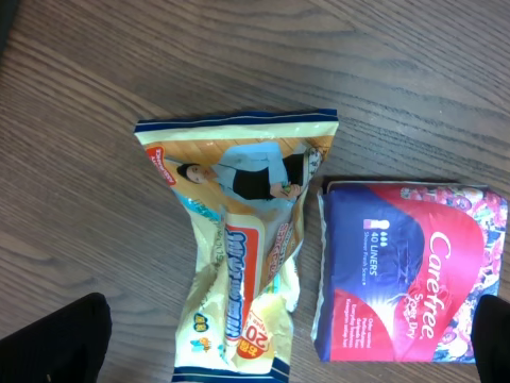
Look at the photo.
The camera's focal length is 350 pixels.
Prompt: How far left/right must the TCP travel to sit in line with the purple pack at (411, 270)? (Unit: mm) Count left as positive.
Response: -85

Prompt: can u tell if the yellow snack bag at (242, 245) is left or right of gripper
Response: left

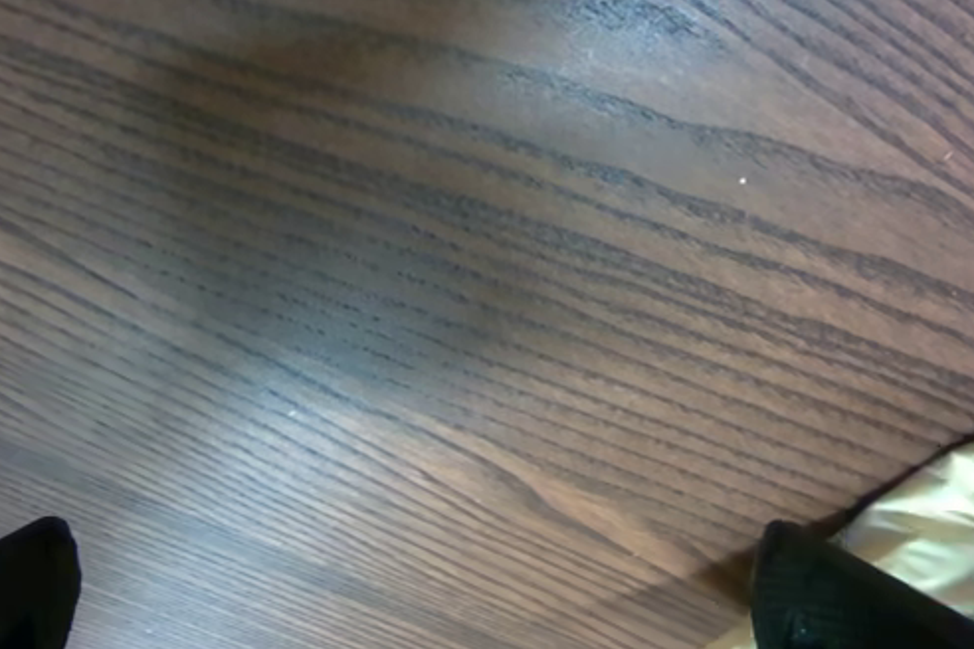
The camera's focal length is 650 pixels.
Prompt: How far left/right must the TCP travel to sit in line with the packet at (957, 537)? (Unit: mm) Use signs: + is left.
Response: -173

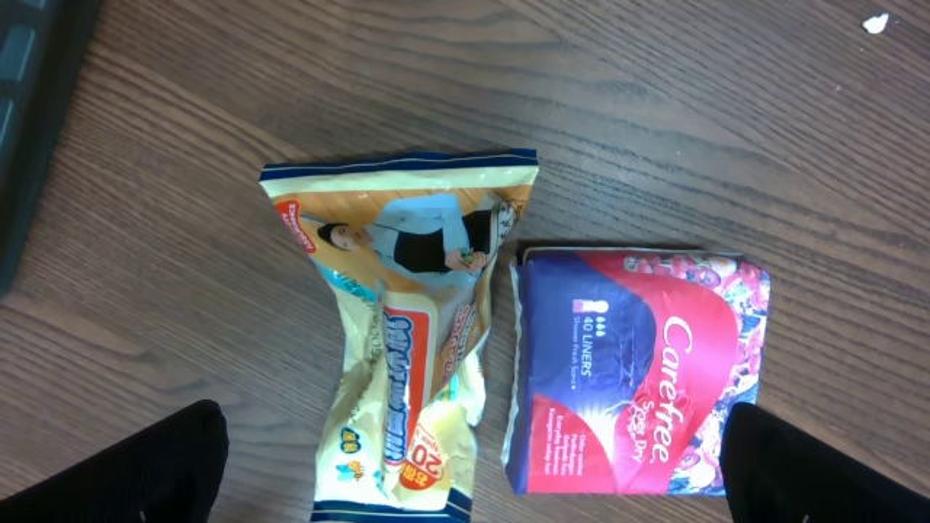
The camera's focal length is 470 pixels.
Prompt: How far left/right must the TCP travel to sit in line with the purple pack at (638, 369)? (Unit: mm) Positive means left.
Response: -85

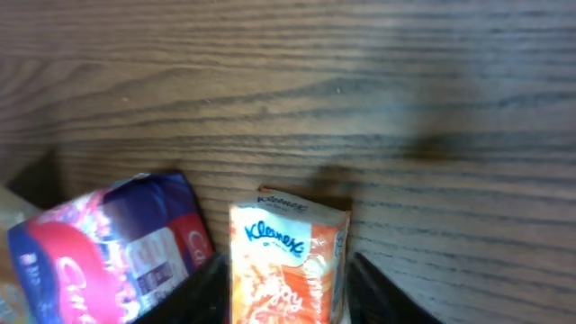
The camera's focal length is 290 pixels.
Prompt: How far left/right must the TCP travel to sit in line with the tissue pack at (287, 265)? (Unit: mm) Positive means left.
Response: -1

